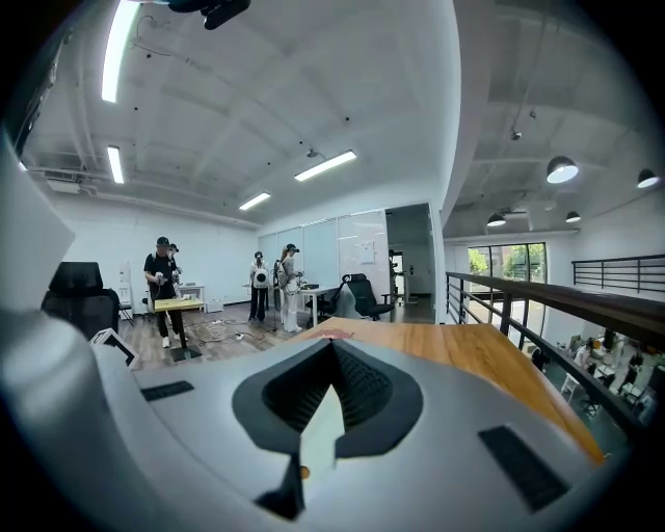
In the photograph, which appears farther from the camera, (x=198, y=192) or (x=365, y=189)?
(x=198, y=192)

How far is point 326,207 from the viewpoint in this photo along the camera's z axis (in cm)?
377.1

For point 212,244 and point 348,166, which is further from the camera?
point 212,244

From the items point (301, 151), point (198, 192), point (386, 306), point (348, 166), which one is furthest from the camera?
point (198, 192)

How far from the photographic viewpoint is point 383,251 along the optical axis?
303.2 cm

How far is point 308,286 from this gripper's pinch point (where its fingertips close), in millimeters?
3023

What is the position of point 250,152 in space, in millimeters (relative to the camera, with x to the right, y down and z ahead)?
(-1770, -2387, 2751)

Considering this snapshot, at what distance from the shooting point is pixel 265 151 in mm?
2785

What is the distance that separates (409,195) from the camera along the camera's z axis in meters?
2.744

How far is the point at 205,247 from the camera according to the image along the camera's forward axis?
3.786 metres

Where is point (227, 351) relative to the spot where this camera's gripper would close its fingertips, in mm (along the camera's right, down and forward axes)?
(-1418, 1158, 1598)

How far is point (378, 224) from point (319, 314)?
7.346 feet

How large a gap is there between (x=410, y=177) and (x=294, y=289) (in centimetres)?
315.2

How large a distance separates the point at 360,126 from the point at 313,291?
10.129ft

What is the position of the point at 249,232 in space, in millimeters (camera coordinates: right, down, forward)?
(-2871, -1040, 5011)

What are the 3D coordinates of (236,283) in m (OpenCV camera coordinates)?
(-3.021, 0.661, 4.438)

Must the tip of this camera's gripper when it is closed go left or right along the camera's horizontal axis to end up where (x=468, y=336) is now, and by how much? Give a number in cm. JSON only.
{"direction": "right", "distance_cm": 63.6}

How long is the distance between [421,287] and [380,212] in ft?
11.086

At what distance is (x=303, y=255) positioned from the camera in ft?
13.239

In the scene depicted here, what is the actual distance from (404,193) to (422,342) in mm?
2976

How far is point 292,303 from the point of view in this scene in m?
2.732

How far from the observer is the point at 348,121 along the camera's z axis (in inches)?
84.40

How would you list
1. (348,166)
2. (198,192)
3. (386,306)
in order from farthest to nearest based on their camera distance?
(198,192) → (348,166) → (386,306)

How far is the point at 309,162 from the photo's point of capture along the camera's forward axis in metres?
3.190

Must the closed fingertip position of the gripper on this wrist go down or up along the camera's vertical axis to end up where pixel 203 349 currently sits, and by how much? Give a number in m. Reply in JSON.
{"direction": "down", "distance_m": 1.150}

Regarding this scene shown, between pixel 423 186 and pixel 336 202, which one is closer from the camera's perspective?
pixel 423 186

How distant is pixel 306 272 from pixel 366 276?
1.593 m
